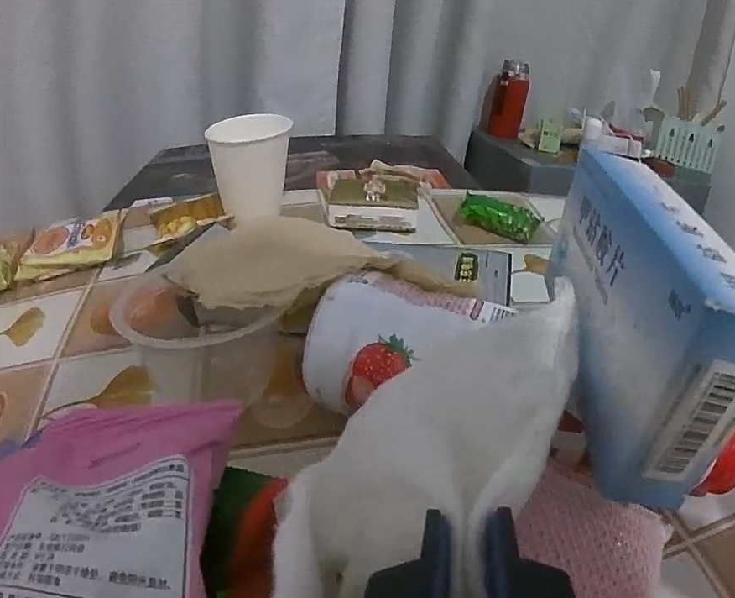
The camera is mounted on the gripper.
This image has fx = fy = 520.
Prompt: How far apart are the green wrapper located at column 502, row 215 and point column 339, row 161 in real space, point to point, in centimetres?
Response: about 44.2 cm

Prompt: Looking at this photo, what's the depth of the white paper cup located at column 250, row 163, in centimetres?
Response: about 42.1 cm

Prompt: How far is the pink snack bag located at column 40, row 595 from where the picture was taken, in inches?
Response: about 3.6 in

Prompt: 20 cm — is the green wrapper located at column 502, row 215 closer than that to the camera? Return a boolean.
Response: false

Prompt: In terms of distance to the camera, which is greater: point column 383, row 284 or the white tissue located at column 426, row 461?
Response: point column 383, row 284

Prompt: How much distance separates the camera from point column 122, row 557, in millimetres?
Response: about 102 mm

